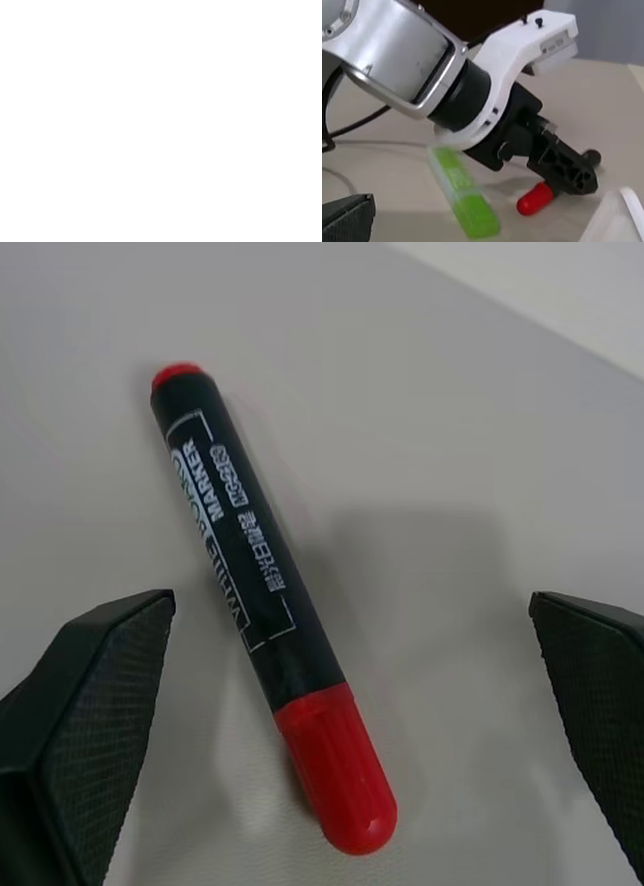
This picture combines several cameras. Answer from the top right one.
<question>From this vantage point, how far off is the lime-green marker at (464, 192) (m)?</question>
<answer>Approx. 0.384 meters</answer>
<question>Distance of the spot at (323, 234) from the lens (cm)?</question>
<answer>Approx. 7.1 centimeters</answer>
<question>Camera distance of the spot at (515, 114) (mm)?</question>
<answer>Approx. 318 millimeters</answer>
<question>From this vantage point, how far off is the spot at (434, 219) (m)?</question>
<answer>Approx. 0.363 meters</answer>
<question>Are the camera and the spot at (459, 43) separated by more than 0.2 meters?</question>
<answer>Yes</answer>
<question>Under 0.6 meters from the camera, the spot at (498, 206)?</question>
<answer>Yes</answer>
